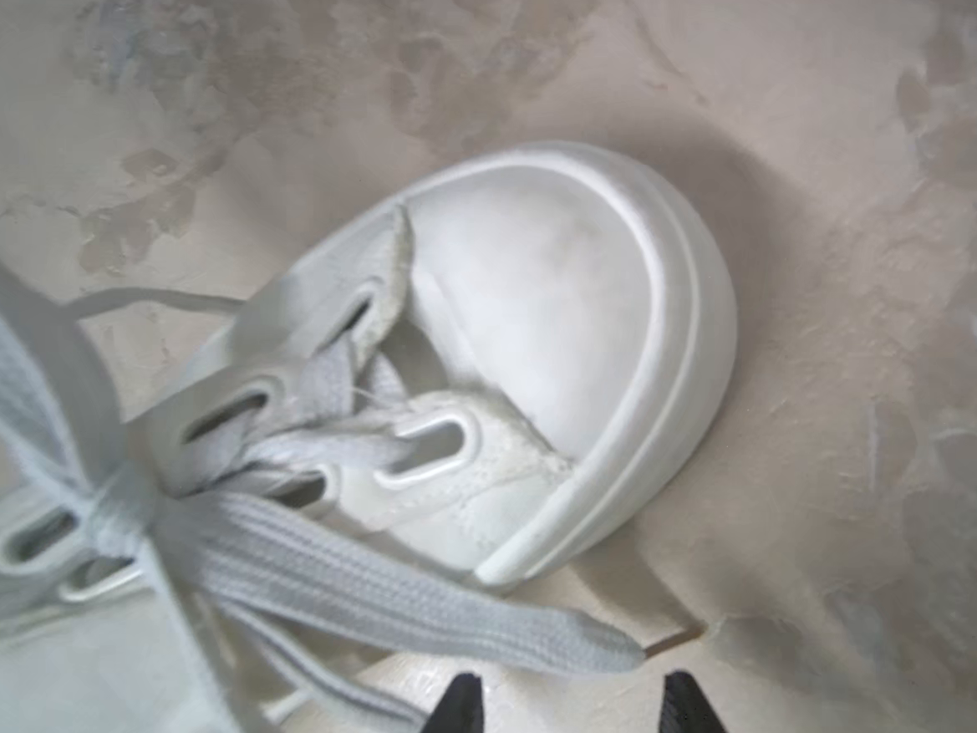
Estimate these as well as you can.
Q: Which way should the wrist shift in the image, left or right, to go from hovering above the knot to hovering above the sneaker? Format: JSON
A: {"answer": "right"}
Q: Suppose the image were accidentally flipped horizontally. Would the sneaker then show up to the right or left of the knot? Format: JSON
A: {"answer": "left"}
Q: If the photo is cropped starting at the upper edge, would the sneaker be removed before the knot? Format: JSON
A: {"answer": "yes"}
